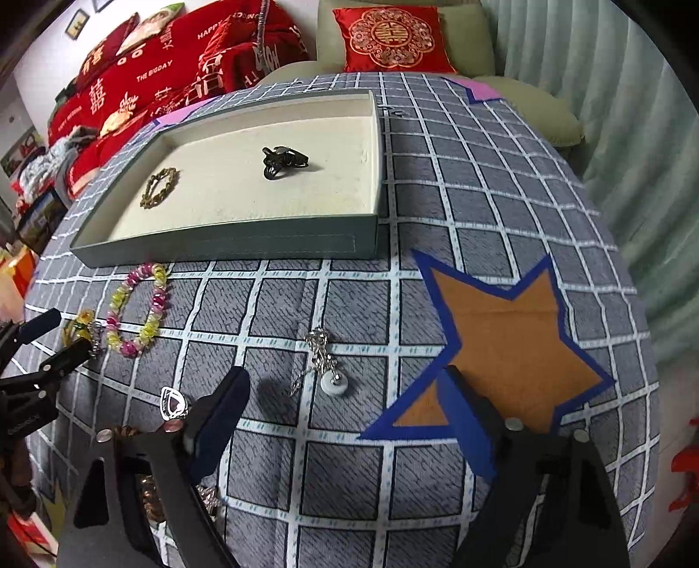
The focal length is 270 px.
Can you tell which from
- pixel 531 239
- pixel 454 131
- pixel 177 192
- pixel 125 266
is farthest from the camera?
pixel 454 131

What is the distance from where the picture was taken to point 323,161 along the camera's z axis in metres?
0.205

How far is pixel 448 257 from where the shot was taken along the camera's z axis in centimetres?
15.1

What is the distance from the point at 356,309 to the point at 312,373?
4.0cm

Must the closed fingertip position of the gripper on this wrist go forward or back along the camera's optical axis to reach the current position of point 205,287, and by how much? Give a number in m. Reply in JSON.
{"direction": "forward", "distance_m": 0.026}

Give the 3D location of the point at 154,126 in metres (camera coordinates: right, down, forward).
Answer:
(-0.405, -0.372, 0.385)

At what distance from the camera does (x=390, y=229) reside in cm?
16.4

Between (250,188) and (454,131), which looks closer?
(250,188)

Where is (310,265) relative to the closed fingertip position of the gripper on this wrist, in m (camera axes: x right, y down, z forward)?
(-0.020, -0.056, 0.027)

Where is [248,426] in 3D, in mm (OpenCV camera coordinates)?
(-45, 62, 114)

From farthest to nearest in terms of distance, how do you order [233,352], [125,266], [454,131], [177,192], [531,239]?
[454,131] → [177,192] → [125,266] → [531,239] → [233,352]

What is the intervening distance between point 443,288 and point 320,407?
0.294ft

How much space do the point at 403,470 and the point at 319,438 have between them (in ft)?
0.135

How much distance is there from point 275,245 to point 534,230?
0.605 ft

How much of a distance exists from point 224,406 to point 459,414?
8.4 centimetres

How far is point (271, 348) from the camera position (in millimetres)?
133

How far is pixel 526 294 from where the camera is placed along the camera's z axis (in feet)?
0.444

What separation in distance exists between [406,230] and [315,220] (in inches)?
2.54

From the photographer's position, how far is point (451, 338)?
0.418 feet

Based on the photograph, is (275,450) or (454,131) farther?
(454,131)

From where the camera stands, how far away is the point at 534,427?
3.91 inches

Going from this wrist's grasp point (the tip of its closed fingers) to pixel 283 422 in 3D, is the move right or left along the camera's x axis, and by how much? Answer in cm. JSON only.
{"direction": "left", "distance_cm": 2.9}

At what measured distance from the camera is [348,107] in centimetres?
24.1

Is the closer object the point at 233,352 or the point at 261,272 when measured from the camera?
the point at 233,352

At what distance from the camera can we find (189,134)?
0.264 m

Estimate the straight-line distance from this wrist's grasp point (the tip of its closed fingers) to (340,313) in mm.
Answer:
30

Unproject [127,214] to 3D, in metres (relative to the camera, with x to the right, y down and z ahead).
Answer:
(-0.234, -0.092, 0.212)
